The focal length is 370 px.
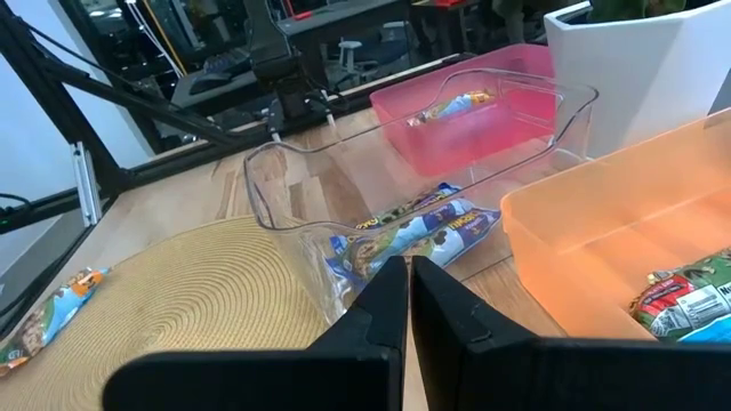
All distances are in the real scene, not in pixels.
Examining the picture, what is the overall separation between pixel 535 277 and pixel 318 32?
1.018 metres

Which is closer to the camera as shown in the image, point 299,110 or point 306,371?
point 306,371

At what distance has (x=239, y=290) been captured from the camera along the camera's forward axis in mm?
359

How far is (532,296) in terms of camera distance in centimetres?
26.3

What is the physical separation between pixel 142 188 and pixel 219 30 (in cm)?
323.9

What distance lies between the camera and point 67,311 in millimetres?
393

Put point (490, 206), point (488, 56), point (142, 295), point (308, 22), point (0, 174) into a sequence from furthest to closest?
1. point (0, 174)
2. point (308, 22)
3. point (488, 56)
4. point (142, 295)
5. point (490, 206)

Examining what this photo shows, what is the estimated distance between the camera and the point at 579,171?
0.259 metres

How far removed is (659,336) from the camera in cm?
18.9

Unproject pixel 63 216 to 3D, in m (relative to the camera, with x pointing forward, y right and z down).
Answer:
(0.681, -0.563, 0.016)

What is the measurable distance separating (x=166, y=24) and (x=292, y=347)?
12.539 feet

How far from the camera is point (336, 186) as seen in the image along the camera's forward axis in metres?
0.486

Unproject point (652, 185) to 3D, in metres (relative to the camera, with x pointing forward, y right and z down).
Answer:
(0.286, 0.222, -0.017)

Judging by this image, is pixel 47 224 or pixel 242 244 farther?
pixel 47 224

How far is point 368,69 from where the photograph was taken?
335.9 centimetres

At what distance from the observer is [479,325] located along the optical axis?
0.064m

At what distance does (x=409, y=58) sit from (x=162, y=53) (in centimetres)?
224.2
